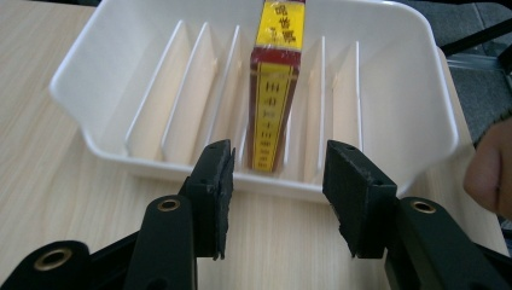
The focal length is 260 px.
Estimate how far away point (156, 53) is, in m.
0.254
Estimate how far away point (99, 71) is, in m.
0.186
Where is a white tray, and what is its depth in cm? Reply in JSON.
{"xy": [150, 85], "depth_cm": 19.1}
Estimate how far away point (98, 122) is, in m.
0.188
